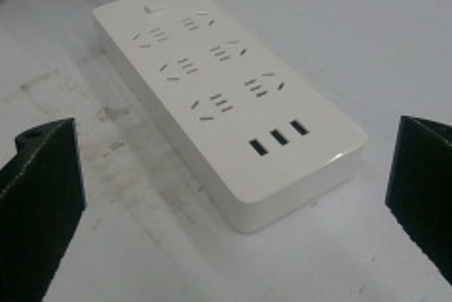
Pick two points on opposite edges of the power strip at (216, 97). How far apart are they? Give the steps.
True size ≈ 8.9 cm
Edges: (165, 136), (273, 55)
Size in the image = √((273 - 165)² + (136 - 55)²) = 135 px
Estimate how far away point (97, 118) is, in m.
0.281
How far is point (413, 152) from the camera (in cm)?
10.0
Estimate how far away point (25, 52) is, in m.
0.334
